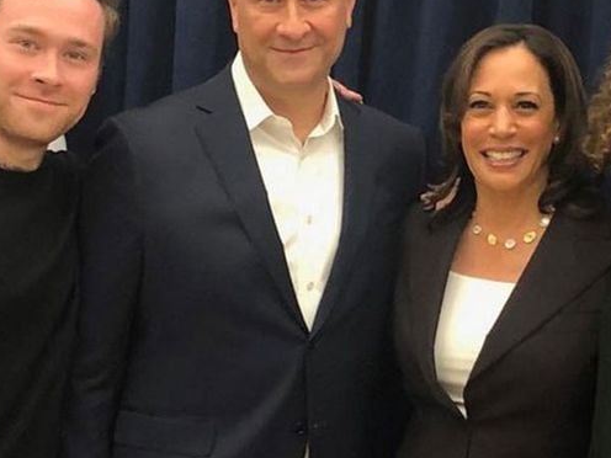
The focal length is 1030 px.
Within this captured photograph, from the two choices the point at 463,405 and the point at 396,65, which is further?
the point at 396,65

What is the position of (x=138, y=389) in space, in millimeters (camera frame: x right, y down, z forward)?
(-271, 262, 1693)

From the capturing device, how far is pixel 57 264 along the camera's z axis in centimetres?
162

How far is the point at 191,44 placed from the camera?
2188 mm

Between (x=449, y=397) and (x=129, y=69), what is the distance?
1.06 meters

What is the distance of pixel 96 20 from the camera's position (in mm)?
1633

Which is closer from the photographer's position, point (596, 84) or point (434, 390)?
point (434, 390)

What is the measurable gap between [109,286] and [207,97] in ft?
1.16

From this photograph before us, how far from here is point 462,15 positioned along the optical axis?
2.13m

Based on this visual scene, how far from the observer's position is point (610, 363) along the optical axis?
59.8 inches

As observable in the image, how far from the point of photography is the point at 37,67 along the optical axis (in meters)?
1.56

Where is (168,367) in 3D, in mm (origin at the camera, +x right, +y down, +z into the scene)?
(-220, 223, 1671)

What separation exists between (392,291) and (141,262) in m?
0.44

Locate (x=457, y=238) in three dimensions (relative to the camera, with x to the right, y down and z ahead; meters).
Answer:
(0.26, 0.02, 1.77)

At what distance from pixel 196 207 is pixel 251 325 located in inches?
8.1

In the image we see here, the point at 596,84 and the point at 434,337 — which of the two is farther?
the point at 596,84

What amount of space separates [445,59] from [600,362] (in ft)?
2.66

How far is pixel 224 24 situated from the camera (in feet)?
7.31

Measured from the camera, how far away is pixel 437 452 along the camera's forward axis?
1664mm

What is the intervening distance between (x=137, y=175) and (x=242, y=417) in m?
0.42

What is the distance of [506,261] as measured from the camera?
5.69ft
